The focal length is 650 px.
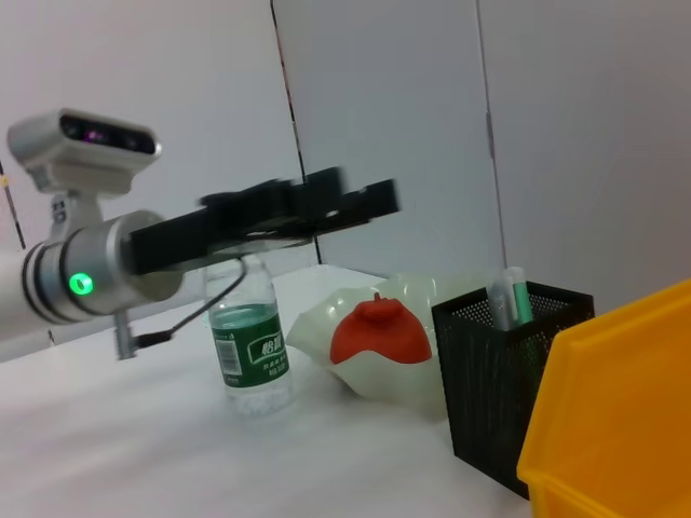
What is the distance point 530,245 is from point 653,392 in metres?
0.323

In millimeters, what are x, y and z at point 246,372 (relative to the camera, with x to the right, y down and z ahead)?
(-89, 94, 550)

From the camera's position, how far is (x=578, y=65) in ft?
1.844

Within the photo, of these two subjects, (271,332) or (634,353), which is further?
(271,332)

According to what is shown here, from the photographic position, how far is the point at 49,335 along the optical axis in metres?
0.880

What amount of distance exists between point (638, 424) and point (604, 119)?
29.6 cm

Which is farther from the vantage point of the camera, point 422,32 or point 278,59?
point 278,59

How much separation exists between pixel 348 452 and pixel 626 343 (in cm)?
22.6

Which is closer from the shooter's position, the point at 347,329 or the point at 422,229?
the point at 347,329

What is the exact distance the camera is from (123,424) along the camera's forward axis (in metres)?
0.595

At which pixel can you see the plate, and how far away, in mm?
[314,325], 629 mm

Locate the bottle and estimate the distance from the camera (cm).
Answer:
(249, 348), 54.5 cm

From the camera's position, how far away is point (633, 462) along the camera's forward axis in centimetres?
35.2

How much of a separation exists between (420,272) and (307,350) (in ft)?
0.963

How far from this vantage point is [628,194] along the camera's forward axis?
0.555 m

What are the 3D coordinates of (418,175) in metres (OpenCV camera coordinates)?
(0.079, -0.103, 0.786)

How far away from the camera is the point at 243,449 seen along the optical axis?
0.512 metres

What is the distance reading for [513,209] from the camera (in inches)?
26.47

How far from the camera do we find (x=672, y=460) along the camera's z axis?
0.370 meters
